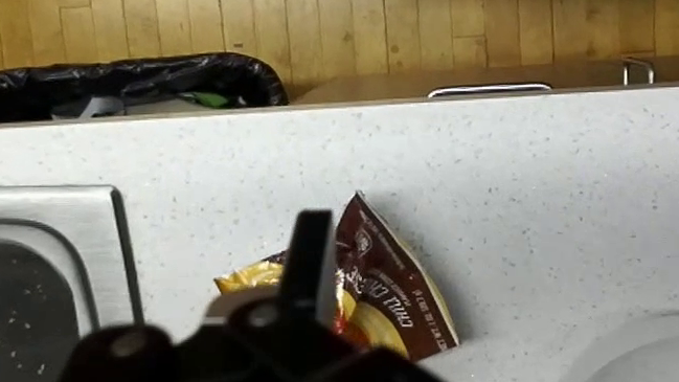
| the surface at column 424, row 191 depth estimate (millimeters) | 510 |
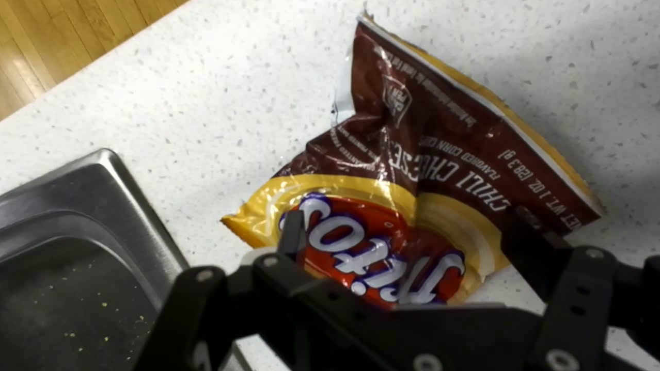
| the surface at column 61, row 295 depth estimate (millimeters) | 473 |
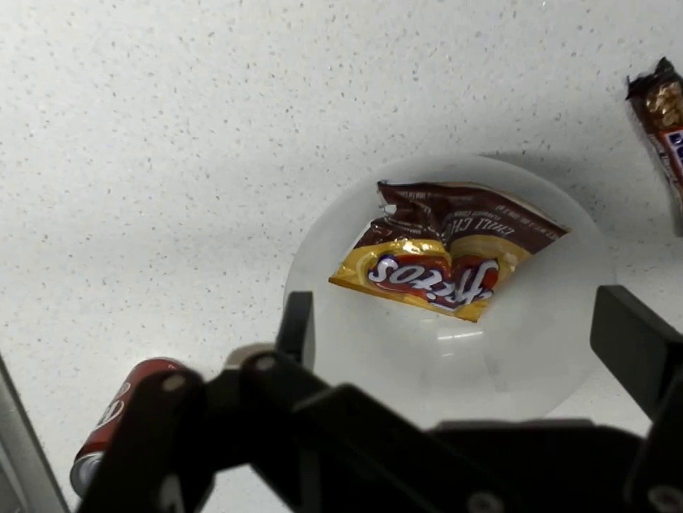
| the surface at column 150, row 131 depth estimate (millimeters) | 359 |
